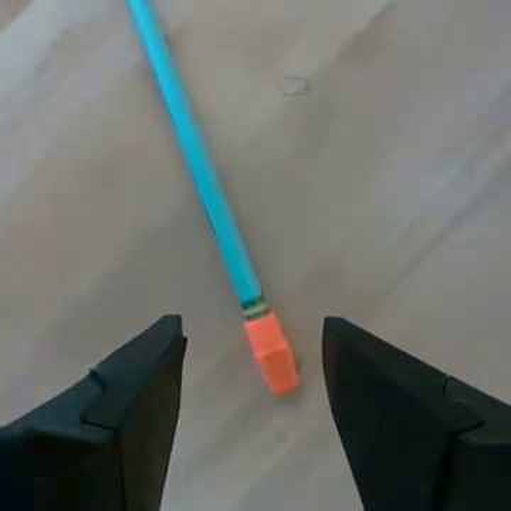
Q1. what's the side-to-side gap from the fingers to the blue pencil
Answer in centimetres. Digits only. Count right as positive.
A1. 0.7

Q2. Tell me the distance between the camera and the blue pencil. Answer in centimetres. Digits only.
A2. 14.0

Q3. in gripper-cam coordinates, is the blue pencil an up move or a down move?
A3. down

